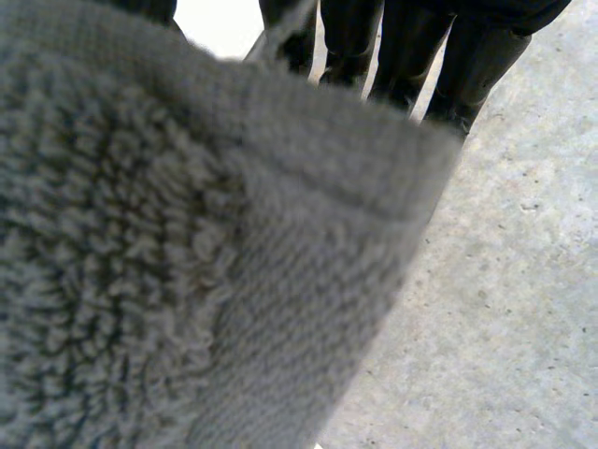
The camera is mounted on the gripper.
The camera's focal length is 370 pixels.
[request] What is the depth value of point column 564, row 229? Tell me briefly.
[reply] The estimated depth of point column 564, row 229 from the camera is 58.9cm.
[request] Compute the norm of the vector from point column 510, row 261 to point column 490, row 366. Tell me briefly.
[reply] Between point column 510, row 261 and point column 490, row 366, the distance is 17.5cm.
[request] Point column 546, row 136 — depth? Tell me briefly.
[reply] The distance from the camera to point column 546, row 136 is 62.8cm.
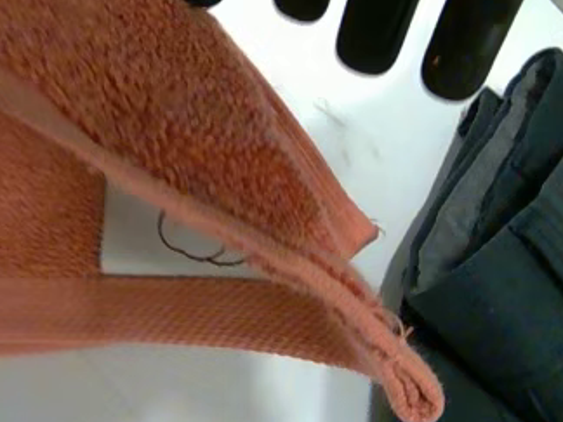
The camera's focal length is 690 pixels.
[request] What is the depth value of point column 457, row 200? Tell me briefly.
[reply] The estimated depth of point column 457, row 200 from the camera is 27.8cm.
[request] Compute the norm of the vector from point column 391, row 98 to point column 372, row 408. Tell me briefly.
[reply] Between point column 391, row 98 and point column 372, row 408, the distance is 15.8cm.
[request] Point column 404, row 150 — depth? Tell me briefly.
[reply] The distance from the camera to point column 404, row 150 is 30.8cm.
